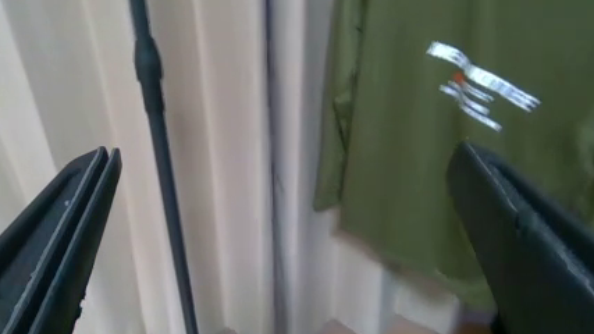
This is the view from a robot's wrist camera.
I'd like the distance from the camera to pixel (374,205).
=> 83.8 cm
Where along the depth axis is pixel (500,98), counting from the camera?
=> 61.3 cm
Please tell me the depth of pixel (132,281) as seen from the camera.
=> 105.2 cm
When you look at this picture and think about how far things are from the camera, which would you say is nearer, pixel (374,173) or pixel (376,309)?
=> pixel (374,173)
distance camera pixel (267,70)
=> 77.2 cm
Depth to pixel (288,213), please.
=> 94.1 cm
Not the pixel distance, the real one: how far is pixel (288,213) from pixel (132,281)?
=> 43.1 cm
